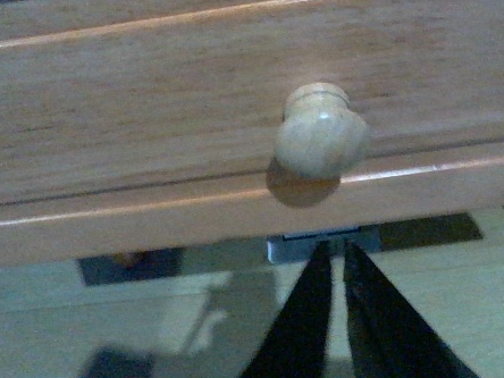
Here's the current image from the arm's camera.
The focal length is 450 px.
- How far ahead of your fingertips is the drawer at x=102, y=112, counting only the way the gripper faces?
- Approximately 3.4 cm
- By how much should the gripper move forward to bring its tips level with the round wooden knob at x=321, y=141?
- Approximately 2.3 cm
